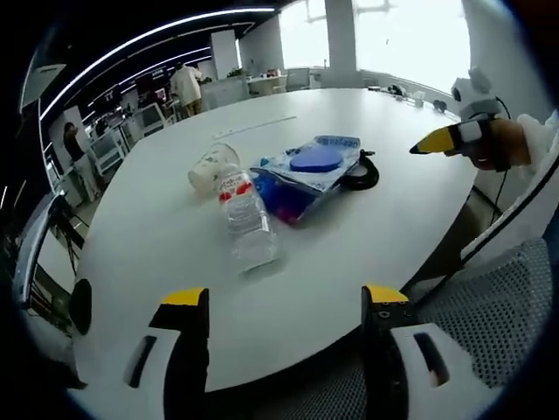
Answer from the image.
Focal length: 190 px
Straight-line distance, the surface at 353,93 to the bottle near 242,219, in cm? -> 125.6 centimetres
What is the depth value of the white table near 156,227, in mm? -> 263 millimetres
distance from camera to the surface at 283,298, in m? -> 0.175 metres
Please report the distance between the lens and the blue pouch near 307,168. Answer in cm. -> 25.9 centimetres
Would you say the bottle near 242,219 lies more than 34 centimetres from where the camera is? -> No
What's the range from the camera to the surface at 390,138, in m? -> 0.438 metres
